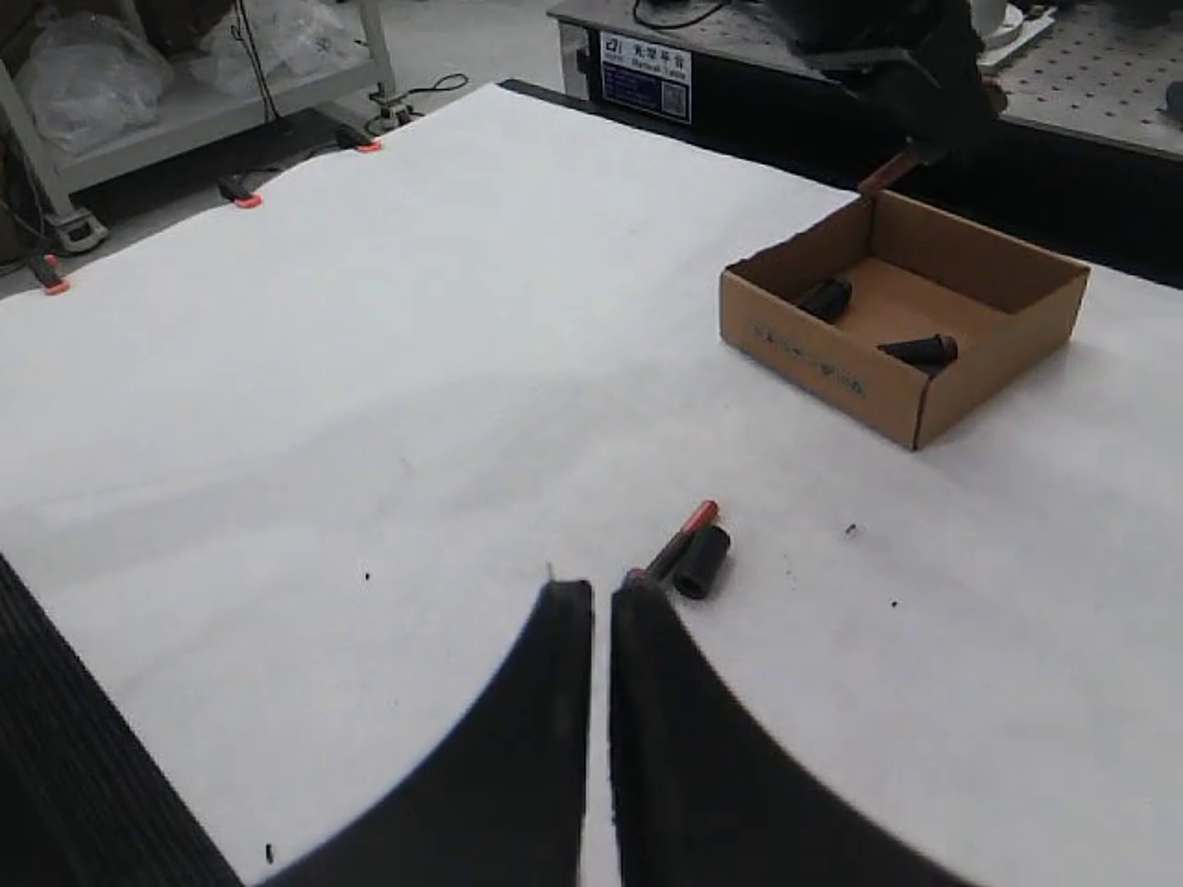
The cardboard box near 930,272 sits 612 mm from the camera.
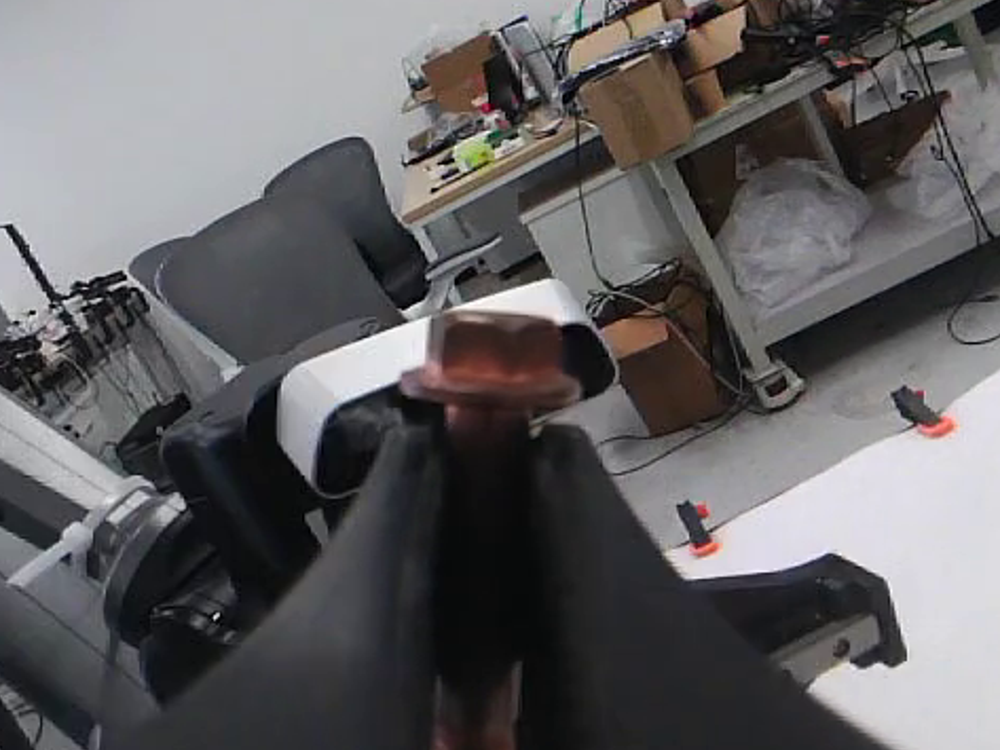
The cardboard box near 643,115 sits 2199 mm from the camera.
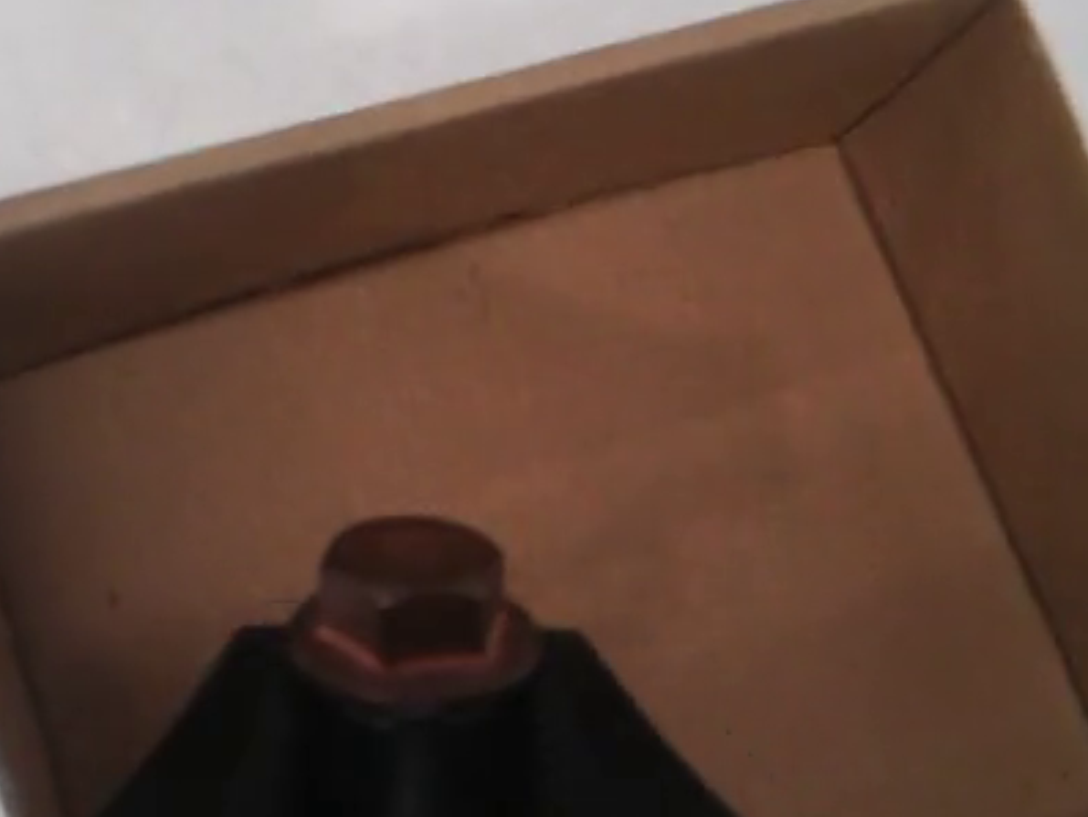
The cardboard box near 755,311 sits 228 mm from the camera.
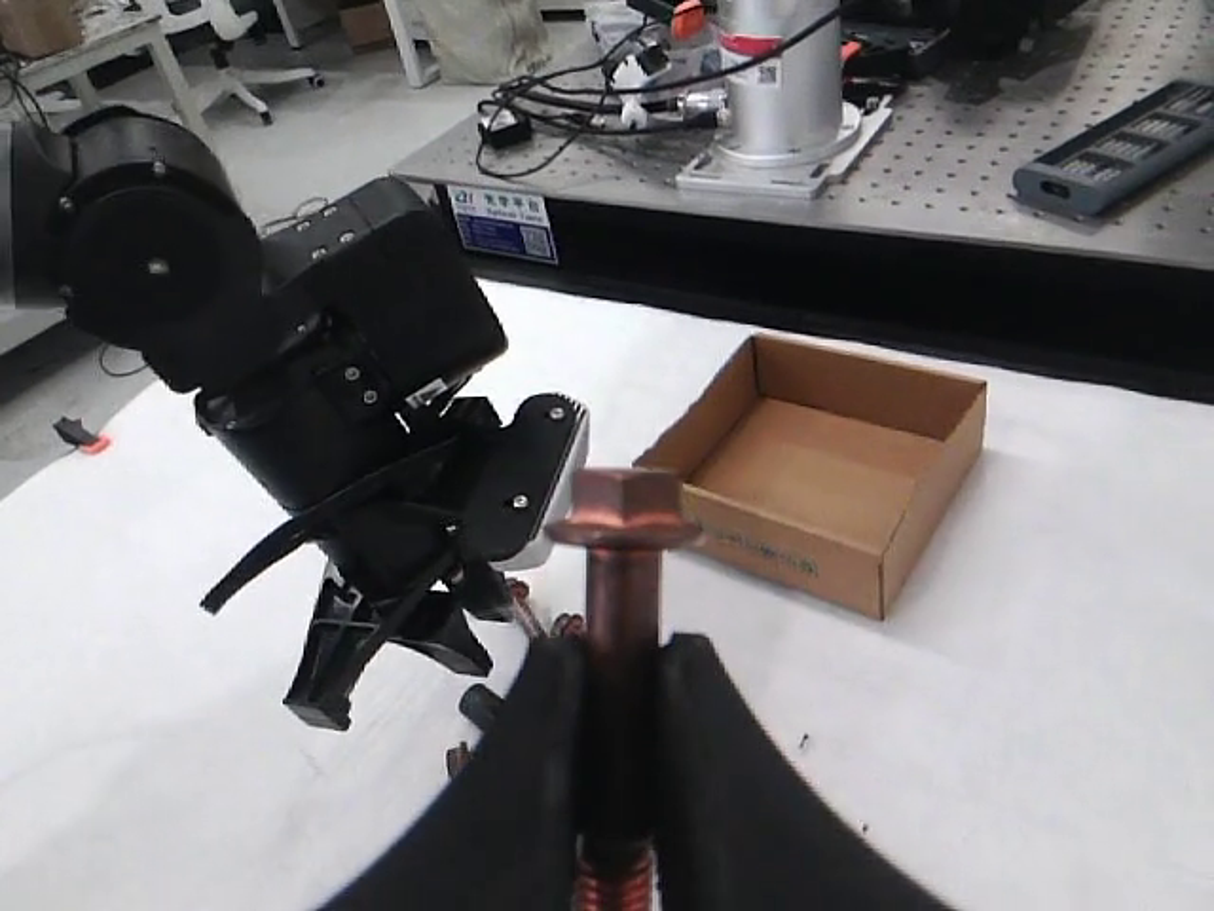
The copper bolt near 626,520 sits 103 mm from the camera.
